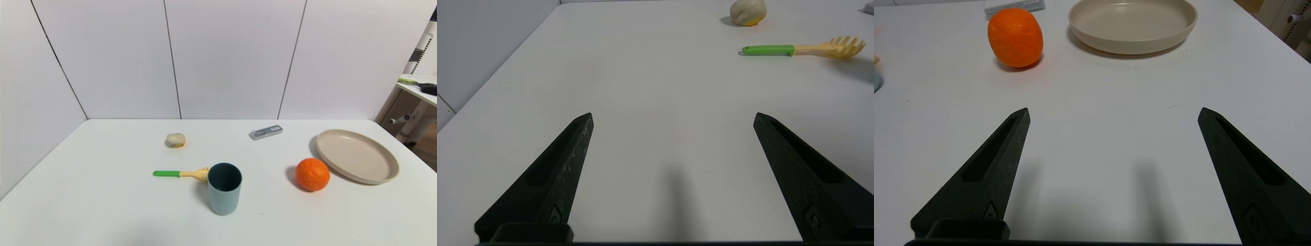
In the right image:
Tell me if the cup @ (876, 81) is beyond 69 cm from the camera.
No.

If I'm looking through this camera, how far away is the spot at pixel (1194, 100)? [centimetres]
Estimated at 26.7 cm.

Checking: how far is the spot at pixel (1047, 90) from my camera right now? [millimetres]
Estimated at 296 mm.

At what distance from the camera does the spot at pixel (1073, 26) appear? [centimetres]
34.9 cm or so.

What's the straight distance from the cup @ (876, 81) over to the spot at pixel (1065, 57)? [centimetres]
Somewhere around 27.1 cm.

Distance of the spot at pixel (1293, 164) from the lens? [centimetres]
It's 19.7 cm away.

